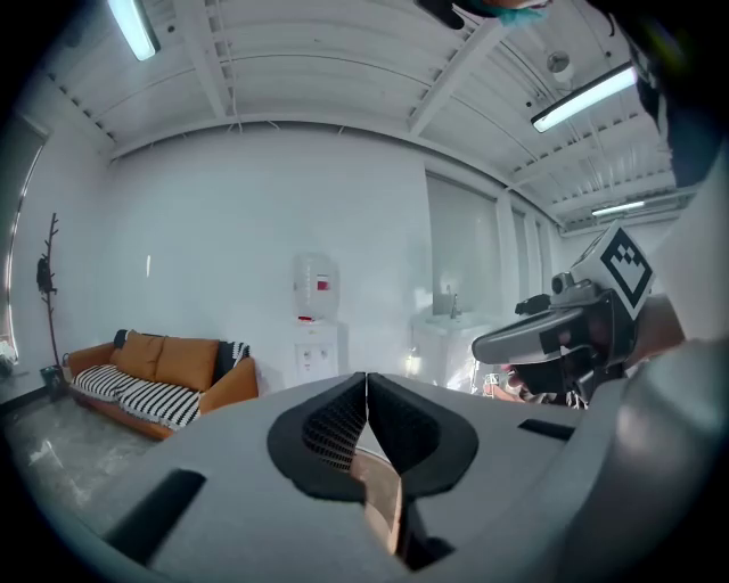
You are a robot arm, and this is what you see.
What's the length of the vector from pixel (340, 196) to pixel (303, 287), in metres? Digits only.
0.88
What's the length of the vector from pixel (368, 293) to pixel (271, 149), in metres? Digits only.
1.62
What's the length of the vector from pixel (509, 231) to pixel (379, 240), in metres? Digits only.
2.32
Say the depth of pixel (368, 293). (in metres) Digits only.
1.45
